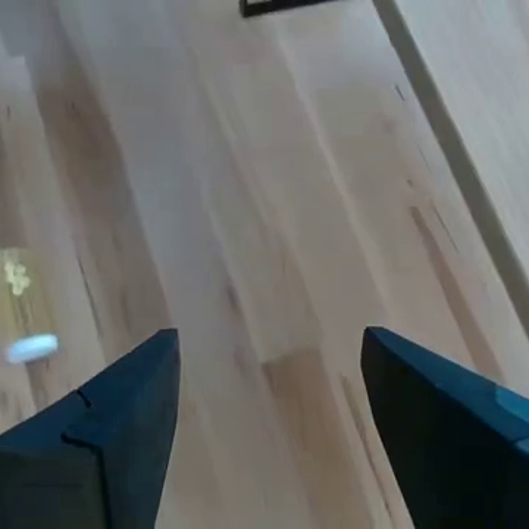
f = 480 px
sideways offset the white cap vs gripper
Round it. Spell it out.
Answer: Five inches left.
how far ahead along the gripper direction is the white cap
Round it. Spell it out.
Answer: Five inches.
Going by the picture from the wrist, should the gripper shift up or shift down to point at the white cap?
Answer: Down.
